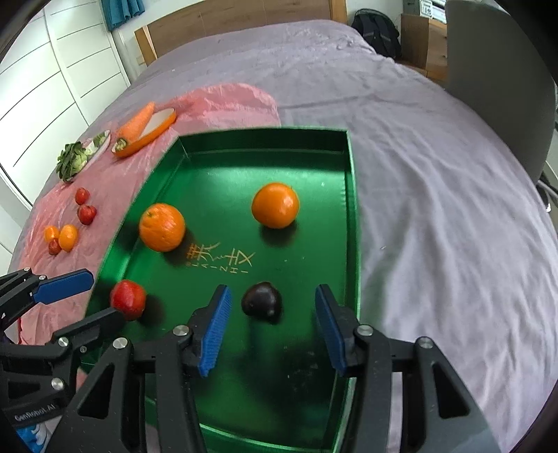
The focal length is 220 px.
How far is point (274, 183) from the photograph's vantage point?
6.76 inches

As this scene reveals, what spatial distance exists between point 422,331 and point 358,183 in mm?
152

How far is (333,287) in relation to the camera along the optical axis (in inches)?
6.05

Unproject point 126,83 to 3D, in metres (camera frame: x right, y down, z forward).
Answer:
(-1.279, -1.317, 1.195)

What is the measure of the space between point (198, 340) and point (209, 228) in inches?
5.44

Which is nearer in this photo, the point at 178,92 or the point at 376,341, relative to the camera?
the point at 376,341

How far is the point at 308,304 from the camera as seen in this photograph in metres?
0.15

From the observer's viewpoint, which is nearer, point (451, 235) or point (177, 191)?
point (451, 235)

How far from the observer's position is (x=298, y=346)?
0.441 feet

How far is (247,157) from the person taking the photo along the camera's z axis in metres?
0.25

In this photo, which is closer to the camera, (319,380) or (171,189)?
(319,380)

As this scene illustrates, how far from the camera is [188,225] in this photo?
20.4 centimetres

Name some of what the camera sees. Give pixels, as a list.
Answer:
- backpack [377, 29]

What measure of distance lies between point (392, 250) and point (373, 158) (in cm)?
12.0

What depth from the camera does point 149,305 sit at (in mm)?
164

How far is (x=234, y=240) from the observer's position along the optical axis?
188 millimetres

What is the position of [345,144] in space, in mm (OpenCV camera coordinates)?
(81, -100, 216)

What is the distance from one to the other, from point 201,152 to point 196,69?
28.50 inches
